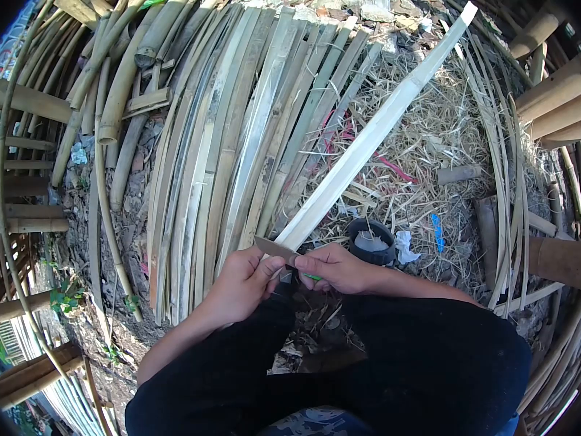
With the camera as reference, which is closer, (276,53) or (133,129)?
(276,53)

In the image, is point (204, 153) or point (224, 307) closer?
point (224, 307)

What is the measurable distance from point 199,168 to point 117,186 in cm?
34.6

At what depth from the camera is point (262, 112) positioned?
464 mm

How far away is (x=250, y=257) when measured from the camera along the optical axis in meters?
0.264

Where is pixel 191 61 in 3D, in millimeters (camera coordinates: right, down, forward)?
(-274, -438, 466)

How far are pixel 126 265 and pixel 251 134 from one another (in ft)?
2.062

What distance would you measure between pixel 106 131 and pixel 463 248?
100.7 cm

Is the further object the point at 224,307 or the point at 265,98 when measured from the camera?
the point at 265,98

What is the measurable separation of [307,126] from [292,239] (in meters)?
0.316

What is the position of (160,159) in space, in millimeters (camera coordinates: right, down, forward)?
(-342, -157, 505)

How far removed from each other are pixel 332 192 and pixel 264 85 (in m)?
0.348

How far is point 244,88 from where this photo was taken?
1.538ft

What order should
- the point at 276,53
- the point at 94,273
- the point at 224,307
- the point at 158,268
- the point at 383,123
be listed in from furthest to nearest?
the point at 94,273, the point at 158,268, the point at 276,53, the point at 383,123, the point at 224,307

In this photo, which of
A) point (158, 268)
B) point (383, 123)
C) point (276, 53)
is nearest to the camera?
point (383, 123)

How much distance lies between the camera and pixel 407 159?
0.448 meters

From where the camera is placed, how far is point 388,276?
0.939 ft

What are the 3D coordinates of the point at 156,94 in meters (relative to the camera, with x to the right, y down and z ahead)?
(-0.364, -0.339, 0.459)

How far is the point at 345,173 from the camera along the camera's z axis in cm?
26.9

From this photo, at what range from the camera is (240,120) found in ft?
1.570

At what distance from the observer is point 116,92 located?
0.418 metres

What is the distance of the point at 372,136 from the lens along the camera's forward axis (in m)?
0.262

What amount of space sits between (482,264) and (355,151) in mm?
531
